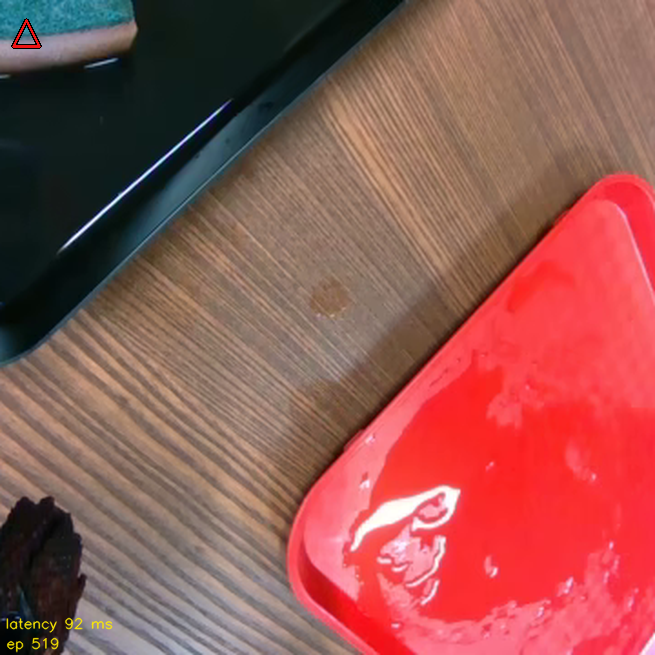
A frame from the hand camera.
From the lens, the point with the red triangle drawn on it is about 16.1 cm away.
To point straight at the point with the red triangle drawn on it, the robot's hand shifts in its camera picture up.
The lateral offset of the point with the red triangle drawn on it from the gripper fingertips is 9.5 cm to the left.
